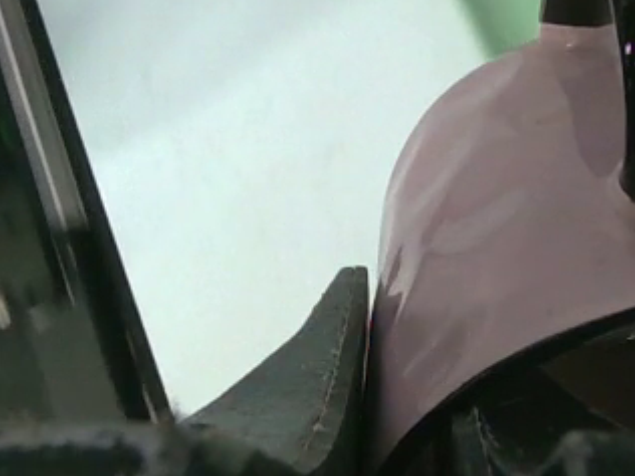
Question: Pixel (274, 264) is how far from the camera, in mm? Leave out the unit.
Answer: 390

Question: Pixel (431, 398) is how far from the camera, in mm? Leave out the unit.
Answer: 90

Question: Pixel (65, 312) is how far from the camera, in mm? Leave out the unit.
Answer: 429

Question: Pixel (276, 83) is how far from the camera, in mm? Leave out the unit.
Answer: 391

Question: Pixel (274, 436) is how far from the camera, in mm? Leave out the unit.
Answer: 76

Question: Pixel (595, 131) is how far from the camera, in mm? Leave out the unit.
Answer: 105

